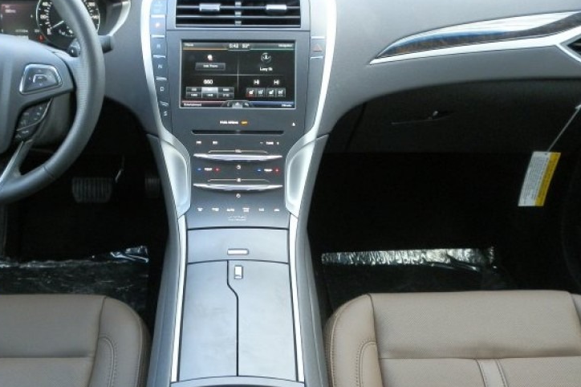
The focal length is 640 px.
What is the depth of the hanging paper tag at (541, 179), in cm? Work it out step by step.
Opposite edges: (547, 151), (528, 207)
Actual span ≈ 17.2 cm
Span in the image = √((547 - 528)² + (207 - 151)²) = 59 px
Depth = focal length × actual span / span in the image = 640 × 17.2 / 59 = 186.6 cm
